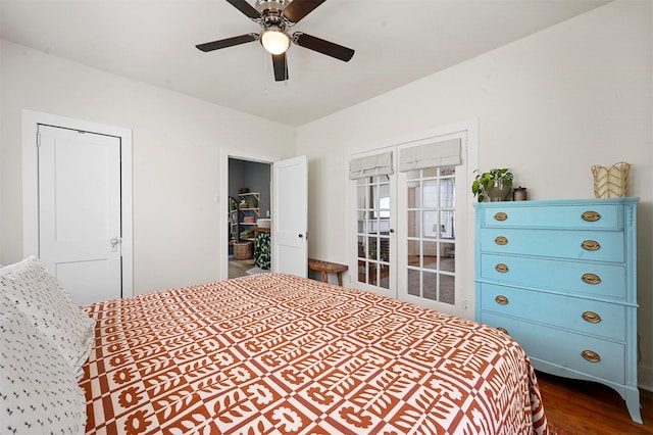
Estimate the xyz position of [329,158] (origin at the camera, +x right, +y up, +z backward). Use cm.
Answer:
(4, 87, -399)

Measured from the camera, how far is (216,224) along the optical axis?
11.6 feet

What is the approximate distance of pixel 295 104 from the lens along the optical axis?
11.7ft

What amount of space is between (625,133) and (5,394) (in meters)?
3.11

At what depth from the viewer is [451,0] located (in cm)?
185

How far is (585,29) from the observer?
2.00 metres

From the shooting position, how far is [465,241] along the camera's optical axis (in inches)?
103

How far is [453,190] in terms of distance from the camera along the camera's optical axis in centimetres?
273

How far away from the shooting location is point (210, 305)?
153cm

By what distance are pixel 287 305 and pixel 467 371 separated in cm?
94

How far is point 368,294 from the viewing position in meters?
1.76

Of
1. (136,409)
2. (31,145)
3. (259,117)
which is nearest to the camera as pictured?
(136,409)

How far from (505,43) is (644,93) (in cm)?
103

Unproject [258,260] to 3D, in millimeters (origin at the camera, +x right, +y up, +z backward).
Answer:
(-1542, -985, -6148)

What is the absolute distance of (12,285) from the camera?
913 mm

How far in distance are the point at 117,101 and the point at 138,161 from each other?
2.04 ft

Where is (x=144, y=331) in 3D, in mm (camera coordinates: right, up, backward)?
(-806, -504, -1198)

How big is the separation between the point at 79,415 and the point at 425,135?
3.11 meters

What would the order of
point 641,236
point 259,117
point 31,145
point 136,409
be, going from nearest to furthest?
point 136,409, point 641,236, point 31,145, point 259,117

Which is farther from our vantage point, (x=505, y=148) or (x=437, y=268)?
(x=437, y=268)

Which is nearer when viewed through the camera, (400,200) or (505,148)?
(505,148)

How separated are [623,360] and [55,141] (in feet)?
14.9

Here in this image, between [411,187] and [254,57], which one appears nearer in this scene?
[254,57]
